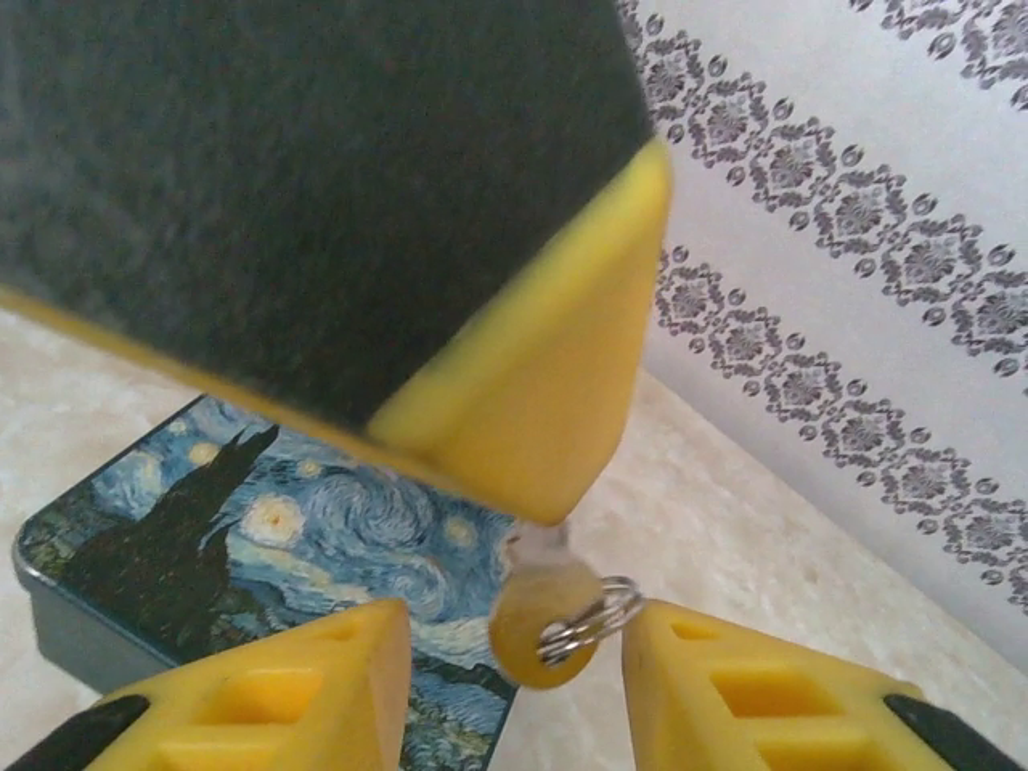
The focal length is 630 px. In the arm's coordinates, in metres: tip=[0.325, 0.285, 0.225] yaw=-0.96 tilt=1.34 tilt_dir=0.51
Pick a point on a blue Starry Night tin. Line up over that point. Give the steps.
Blue Starry Night tin: pixel (241, 530)
Going straight down, the gripper lands: below the picture
Error right in the picture ≈ -0.052 m
Error up in the picture ≈ 0.098 m
Picture right, in the arm's axes = (cos(yaw), sin(yaw)) = (cos(-0.96), sin(-0.96)) = (0.574, -0.819)
Picture up, in the arm's axes = (-sin(yaw), cos(yaw)) = (0.819, 0.574)
Move = error right × picture right + error up × picture up = -0.052 × (0.574, -0.819) + 0.098 × (0.819, 0.574) = (0.050, 0.099) m
New position = tip + move = (0.325, 0.285) + (0.050, 0.099) = (0.375, 0.384) m
Length of the move = √(0.050² + 0.099²) = 0.111 m
Lined up before the move (within 0.02 m)? 0.111 ≥ 0.02, so no
